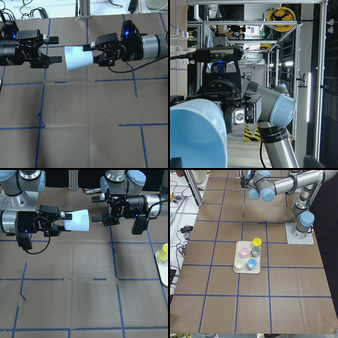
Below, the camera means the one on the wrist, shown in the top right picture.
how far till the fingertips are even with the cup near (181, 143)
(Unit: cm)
5.7 cm.
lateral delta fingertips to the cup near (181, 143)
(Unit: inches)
2.5 in left.
